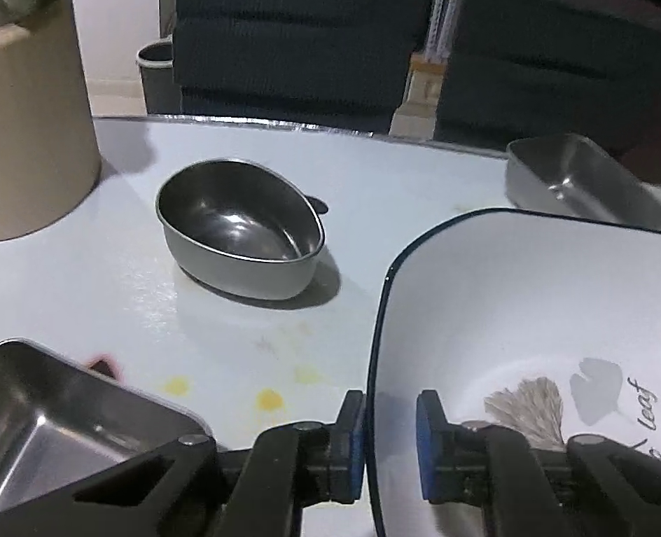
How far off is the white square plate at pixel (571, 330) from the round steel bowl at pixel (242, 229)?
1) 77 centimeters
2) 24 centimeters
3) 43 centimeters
2
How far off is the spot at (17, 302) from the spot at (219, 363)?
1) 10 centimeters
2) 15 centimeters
2
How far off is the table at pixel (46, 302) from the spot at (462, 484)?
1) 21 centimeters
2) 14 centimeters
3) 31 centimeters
3
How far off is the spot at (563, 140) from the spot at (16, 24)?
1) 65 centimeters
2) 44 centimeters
2
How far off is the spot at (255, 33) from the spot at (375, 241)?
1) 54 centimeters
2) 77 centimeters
1
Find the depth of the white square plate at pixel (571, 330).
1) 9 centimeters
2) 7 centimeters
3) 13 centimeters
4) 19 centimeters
4
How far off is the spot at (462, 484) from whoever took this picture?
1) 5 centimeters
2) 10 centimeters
2
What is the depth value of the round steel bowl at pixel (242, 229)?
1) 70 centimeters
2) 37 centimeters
2
